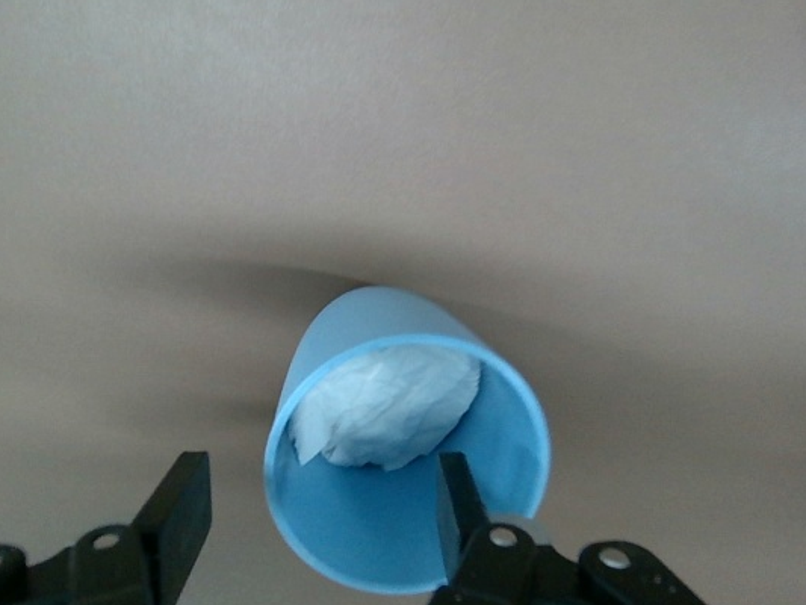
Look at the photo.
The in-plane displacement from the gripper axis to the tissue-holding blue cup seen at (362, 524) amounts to 1.1 centimeters to the right and 2.5 centimeters down.
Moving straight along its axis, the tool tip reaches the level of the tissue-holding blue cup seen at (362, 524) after 2.1 centimeters.
